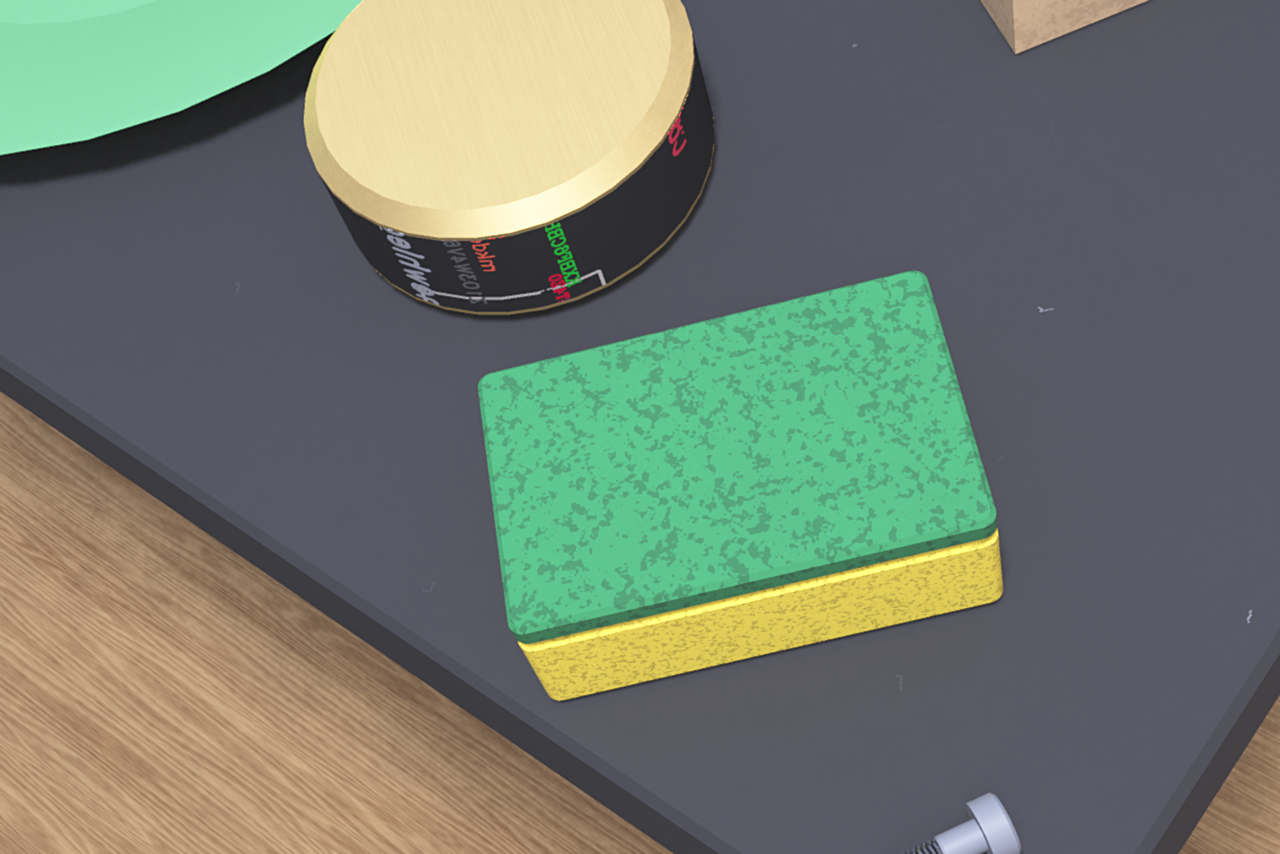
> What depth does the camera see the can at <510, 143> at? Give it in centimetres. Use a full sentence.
The camera's distance to the can at <510, 143> comes out to 39.4 cm.
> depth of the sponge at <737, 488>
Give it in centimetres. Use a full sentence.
The depth of the sponge at <737, 488> is 34.5 cm.
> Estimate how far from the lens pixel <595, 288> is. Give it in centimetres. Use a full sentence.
From where the picture was taken, pixel <595, 288> is about 40.8 cm away.
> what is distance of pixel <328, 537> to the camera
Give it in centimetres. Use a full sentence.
Relative to the camera, pixel <328, 537> sits at a depth of 39.5 cm.
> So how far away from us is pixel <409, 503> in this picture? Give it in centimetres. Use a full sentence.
The camera's distance to pixel <409, 503> comes out to 39.5 cm.
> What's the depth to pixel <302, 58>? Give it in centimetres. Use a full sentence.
Looking through the camera, pixel <302, 58> is about 46.9 cm away.
